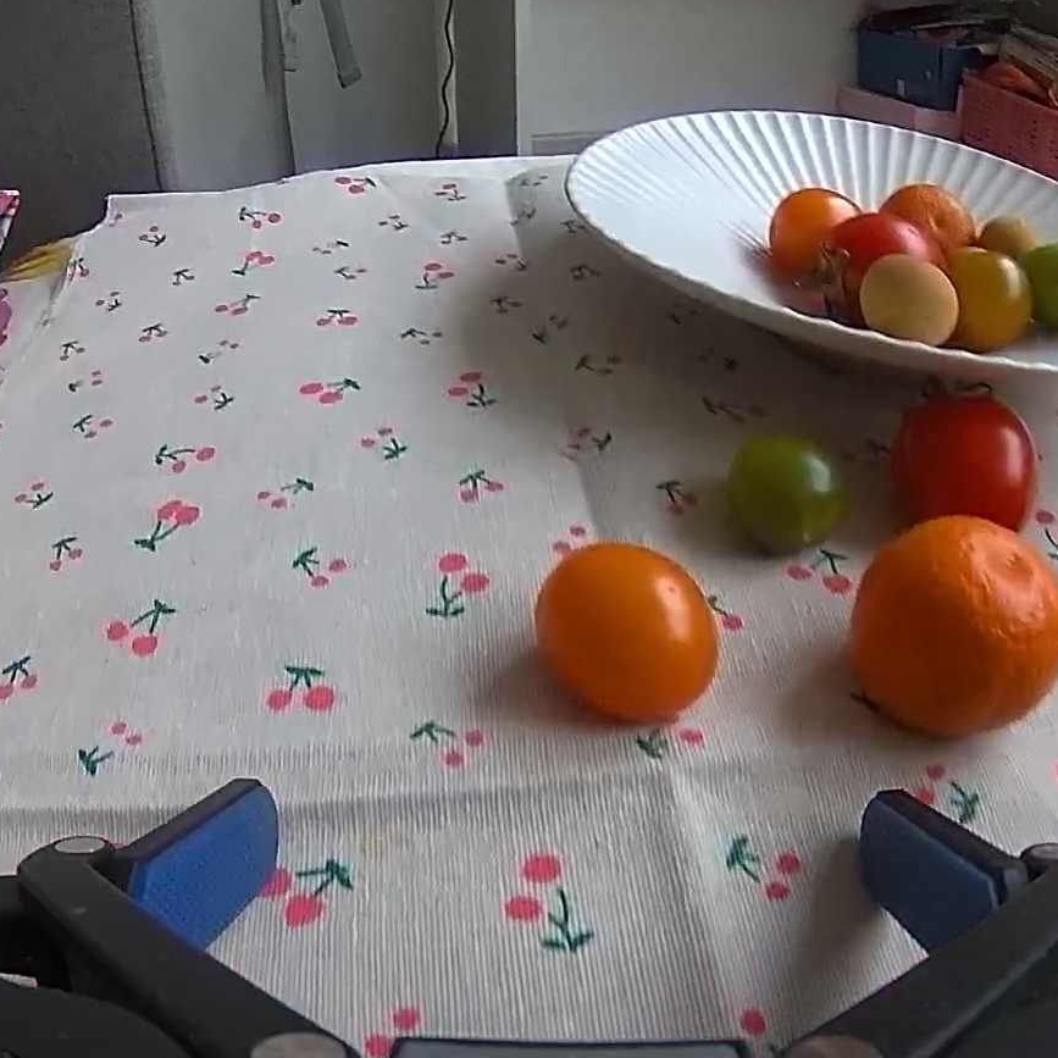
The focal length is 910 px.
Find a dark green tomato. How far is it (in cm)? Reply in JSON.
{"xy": [784, 492], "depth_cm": 19.0}
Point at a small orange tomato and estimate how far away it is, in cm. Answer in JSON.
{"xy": [625, 631], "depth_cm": 15.5}
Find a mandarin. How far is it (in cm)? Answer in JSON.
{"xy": [958, 641], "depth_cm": 14.5}
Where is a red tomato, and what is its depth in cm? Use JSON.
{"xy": [964, 460], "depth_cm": 18.9}
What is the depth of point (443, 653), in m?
0.178
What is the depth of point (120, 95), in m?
0.315
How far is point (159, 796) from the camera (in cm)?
15.1
